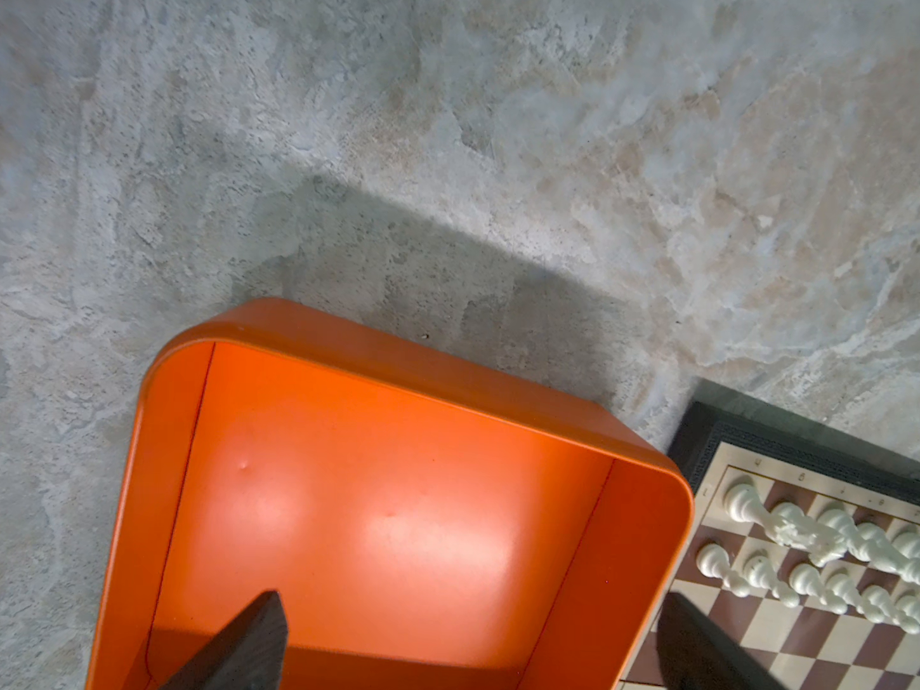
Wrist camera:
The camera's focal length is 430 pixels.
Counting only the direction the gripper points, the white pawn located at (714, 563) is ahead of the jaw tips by 87 millimeters.
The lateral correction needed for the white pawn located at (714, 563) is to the right.
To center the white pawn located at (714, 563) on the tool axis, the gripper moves 123 millimeters to the right and 90 millimeters down.
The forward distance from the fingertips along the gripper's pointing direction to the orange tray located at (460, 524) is 90 millimeters.
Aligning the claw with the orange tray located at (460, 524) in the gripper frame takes 3 millimeters to the left and 66 millimeters down.
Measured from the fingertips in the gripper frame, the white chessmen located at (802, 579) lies 182 millimeters to the right, 112 millimeters down and 96 millimeters forward.
